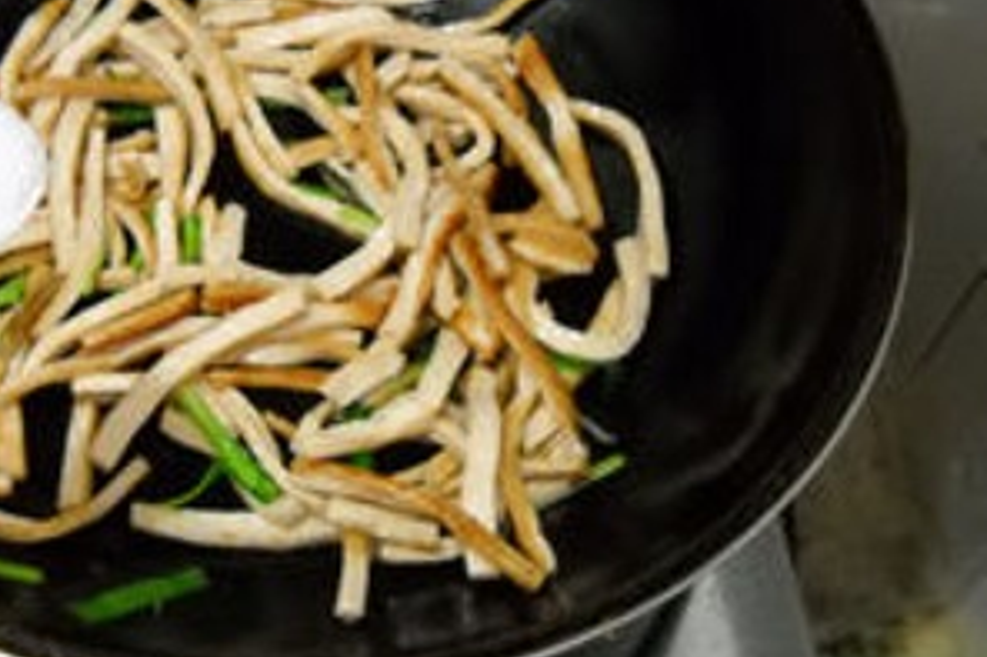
Q1. Depth reading at the green onion segment at pixel 138,595?
A) 0.37 metres B) 0.87 metres C) 0.25 metres D) 0.57 metres
A1. D

Q2. Which is larger in absolute terms, the dried tofu strip at pixel 425,508 or the green onion segment at pixel 138,595?
A) the dried tofu strip B) the green onion segment
A2. A

